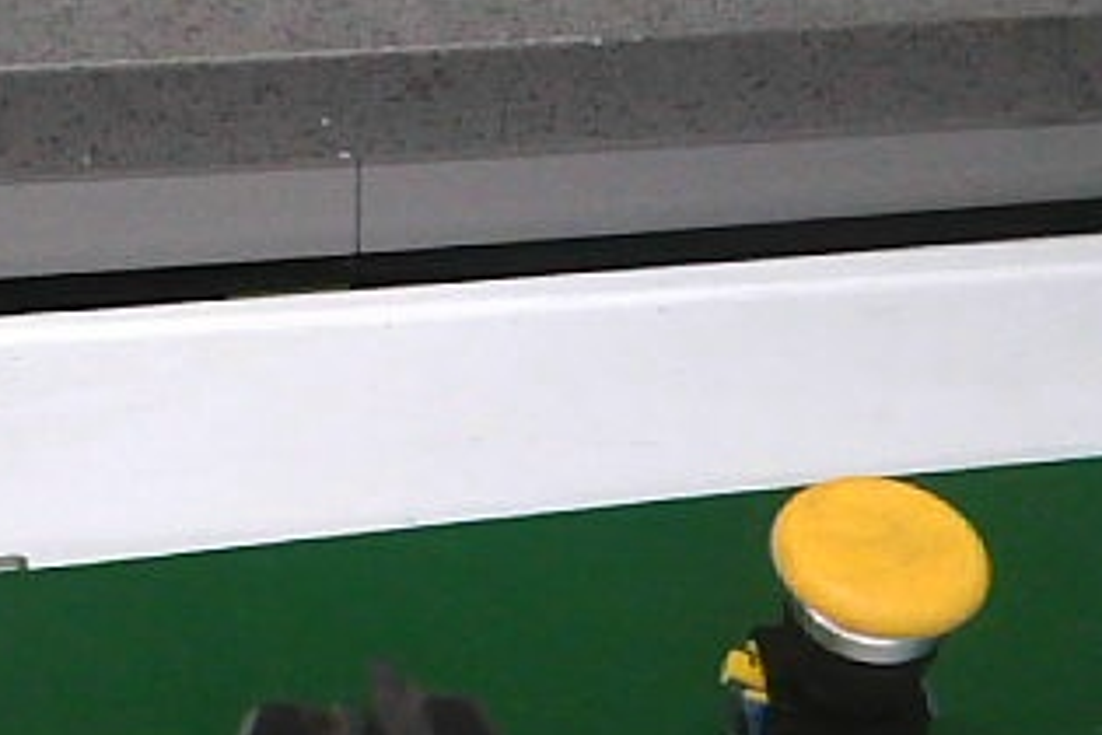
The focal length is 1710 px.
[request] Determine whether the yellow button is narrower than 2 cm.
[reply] no
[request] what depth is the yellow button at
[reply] The yellow button has a depth from the camera of 31.5 cm.
